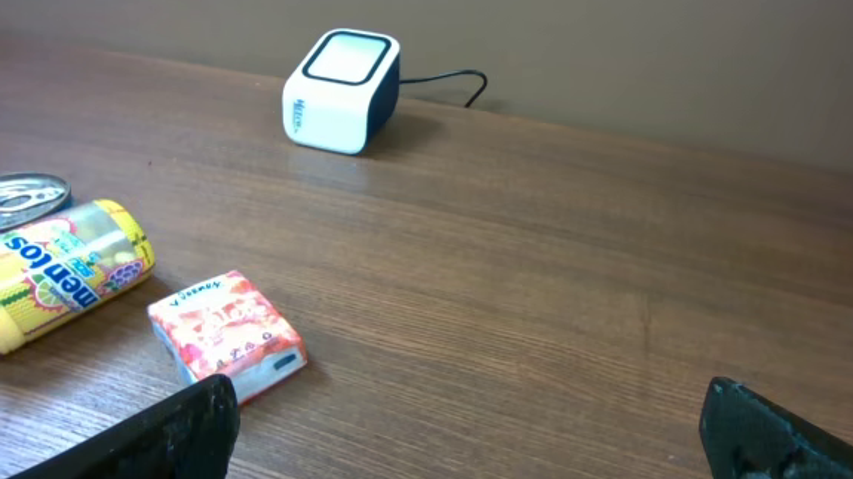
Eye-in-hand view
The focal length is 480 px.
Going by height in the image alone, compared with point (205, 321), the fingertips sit lower.
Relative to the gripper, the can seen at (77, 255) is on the left.
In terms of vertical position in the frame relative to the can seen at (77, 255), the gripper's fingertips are further down.
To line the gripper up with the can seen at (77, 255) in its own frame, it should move 8.7 inches left and 2.2 inches down.
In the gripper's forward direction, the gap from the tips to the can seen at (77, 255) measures 6.3 inches.
